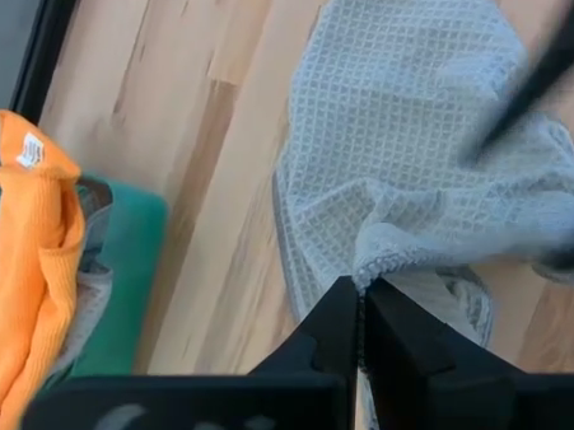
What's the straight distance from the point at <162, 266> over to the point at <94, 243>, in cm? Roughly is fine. roughly 8 cm
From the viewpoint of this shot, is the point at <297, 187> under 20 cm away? no
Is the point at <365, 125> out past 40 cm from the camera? no
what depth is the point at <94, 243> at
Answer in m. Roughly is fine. roughly 0.30 m
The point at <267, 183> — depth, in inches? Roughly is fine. roughly 13 in
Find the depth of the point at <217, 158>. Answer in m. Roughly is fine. roughly 0.36 m
